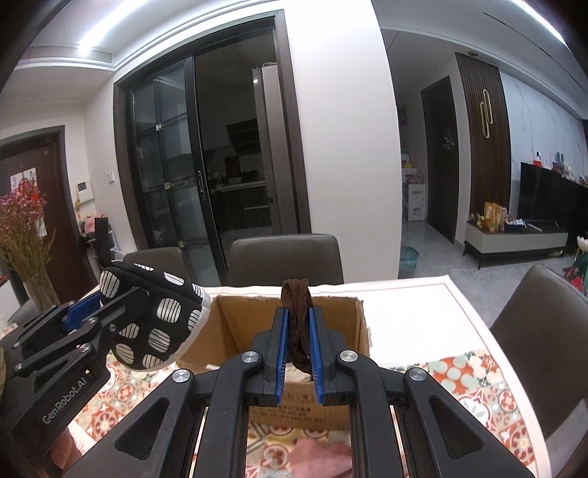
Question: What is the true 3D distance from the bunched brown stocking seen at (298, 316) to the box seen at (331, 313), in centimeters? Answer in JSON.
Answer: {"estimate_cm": 22.8}

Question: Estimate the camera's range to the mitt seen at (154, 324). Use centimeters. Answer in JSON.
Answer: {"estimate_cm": 13.2}

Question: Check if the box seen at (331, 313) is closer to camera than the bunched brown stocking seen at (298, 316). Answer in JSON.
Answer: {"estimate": false}

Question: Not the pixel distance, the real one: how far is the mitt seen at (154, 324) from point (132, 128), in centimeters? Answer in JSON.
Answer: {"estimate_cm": 212.4}

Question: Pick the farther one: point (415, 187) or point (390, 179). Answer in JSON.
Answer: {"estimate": "point (415, 187)"}

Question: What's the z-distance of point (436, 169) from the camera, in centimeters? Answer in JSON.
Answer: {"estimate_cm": 266.4}

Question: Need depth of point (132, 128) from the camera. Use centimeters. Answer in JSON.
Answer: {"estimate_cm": 134.1}

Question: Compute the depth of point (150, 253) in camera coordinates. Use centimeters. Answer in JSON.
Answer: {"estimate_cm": 77.5}

